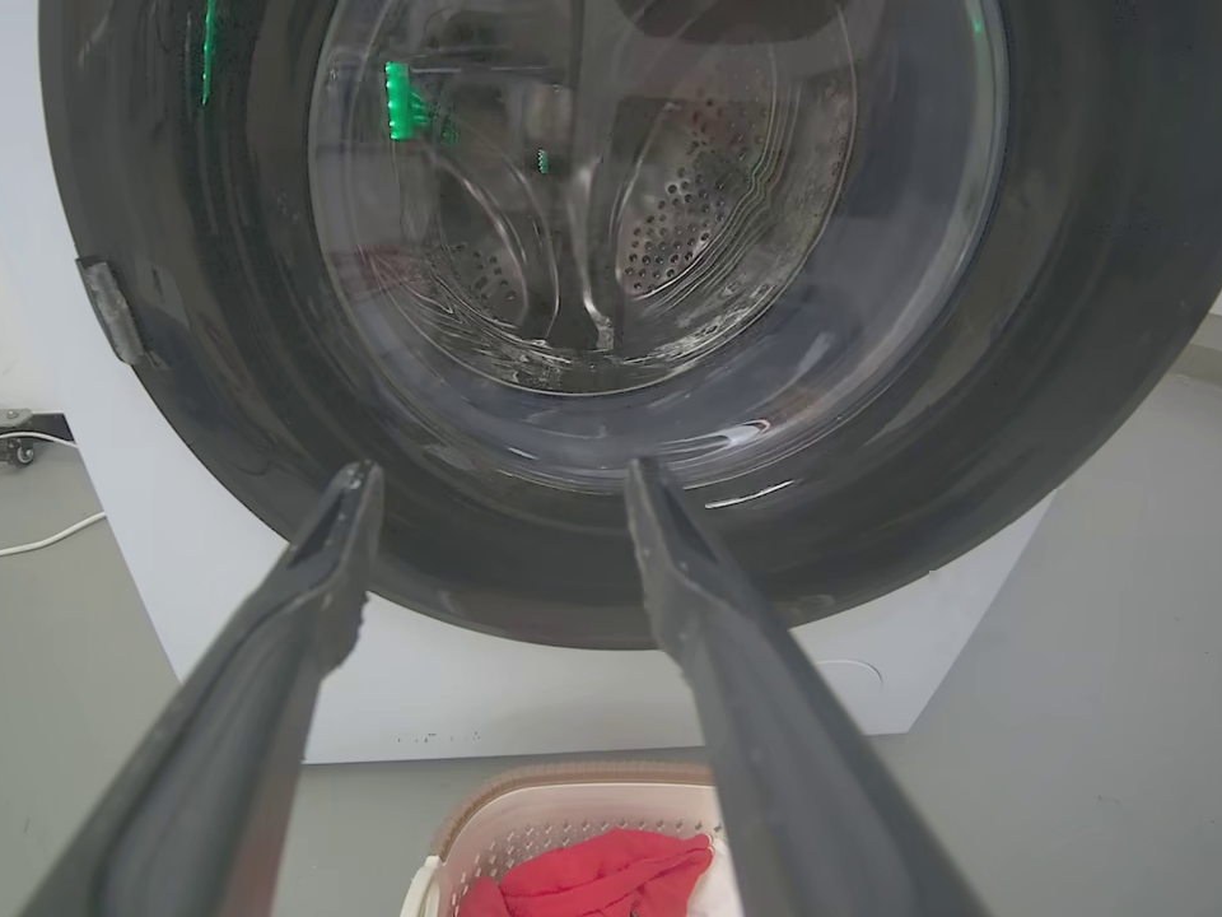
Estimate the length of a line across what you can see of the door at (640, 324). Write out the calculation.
Real size ~ 48.8 cm
Opposite edges: (111, 324), (1199, 324)
Size in the image = 1199 - 111 = 1088 px
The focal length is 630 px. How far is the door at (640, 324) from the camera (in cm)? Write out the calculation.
Depth = focal length * real size / size in the image = 630 * 48.8 / 1088 = 28.3 cm
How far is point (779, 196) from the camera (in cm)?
34.7
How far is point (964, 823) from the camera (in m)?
0.520
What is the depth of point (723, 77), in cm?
30.9
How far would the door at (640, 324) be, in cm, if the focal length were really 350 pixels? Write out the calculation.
Depth = focal length * real size / size in the image = 350 * 48.8 / 1088 = 15.7 cm
